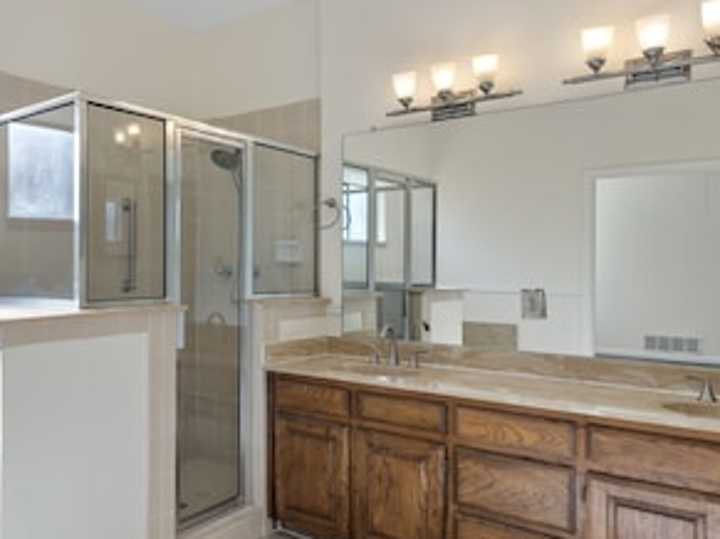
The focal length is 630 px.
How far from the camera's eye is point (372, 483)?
2.79 metres

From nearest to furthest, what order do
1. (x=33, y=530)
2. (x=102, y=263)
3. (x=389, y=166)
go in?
(x=33, y=530) → (x=102, y=263) → (x=389, y=166)

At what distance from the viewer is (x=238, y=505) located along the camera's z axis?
3.01m

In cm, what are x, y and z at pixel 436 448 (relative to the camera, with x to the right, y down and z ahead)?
(26, 72, 265)

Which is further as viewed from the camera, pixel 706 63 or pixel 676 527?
pixel 706 63

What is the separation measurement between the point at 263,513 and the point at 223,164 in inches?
67.8

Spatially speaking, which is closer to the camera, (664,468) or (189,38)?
(664,468)

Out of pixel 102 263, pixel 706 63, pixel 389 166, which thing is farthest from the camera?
pixel 389 166

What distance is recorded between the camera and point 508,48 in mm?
3039

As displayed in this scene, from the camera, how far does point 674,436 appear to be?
7.53 ft

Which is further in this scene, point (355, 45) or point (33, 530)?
point (355, 45)

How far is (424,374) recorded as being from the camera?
2996 millimetres

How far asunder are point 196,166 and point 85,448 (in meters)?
1.38

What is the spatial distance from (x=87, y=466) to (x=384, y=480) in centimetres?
126

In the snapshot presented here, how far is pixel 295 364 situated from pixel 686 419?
1541 mm

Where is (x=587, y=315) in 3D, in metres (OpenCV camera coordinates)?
(0.88, 0.19, 2.90)

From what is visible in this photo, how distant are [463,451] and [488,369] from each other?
57 centimetres

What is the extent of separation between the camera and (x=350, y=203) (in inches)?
133

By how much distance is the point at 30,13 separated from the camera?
9.15 feet

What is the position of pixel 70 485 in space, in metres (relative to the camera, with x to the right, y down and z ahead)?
(-1.03, 0.78, 2.05)

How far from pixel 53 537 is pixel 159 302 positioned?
0.98 meters

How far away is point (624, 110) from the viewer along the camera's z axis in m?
2.85

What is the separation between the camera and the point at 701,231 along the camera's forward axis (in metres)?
2.74
